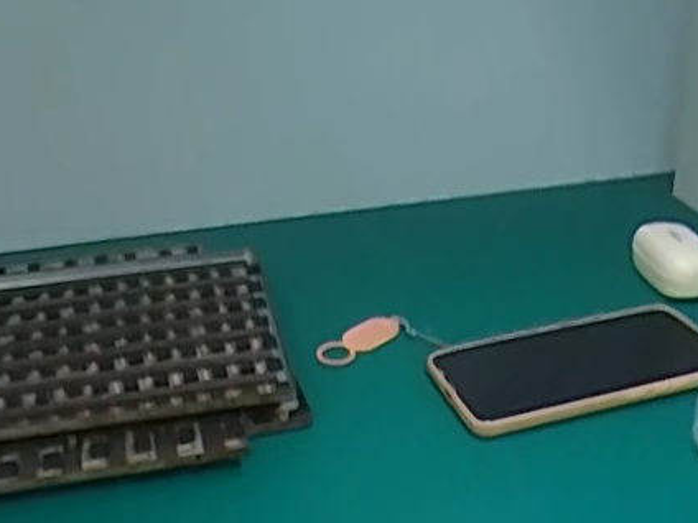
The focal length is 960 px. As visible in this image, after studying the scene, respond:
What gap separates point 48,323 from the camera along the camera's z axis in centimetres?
57.0

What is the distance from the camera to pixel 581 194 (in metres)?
0.793

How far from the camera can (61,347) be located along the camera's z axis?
0.548 meters

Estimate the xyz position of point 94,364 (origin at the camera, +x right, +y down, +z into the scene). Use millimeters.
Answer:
(-139, 56, 523)

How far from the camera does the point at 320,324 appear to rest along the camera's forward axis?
64.8 centimetres

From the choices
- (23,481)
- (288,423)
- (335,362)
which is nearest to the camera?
(23,481)

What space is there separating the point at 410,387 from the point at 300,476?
8.7 cm

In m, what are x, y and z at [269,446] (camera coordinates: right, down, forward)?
(-0.041, 0.095, 0.492)

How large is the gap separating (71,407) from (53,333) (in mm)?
79

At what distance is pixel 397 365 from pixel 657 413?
0.144m

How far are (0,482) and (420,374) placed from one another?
229 millimetres

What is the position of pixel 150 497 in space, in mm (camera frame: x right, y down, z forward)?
(-98, 116, 470)

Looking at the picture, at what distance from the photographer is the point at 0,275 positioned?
2.004 feet

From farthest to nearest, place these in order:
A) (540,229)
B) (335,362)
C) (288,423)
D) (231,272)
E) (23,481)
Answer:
(540,229), (231,272), (335,362), (288,423), (23,481)

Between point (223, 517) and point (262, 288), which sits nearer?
point (223, 517)

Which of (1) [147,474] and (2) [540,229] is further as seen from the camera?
(2) [540,229]

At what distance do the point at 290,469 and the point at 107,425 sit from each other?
95 mm

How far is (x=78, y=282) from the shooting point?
605 mm

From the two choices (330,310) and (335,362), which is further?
(330,310)

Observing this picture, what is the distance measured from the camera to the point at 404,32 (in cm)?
61.8

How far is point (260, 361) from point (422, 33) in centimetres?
25.7

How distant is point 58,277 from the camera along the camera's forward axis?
2.043 ft

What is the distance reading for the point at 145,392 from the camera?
0.502 meters
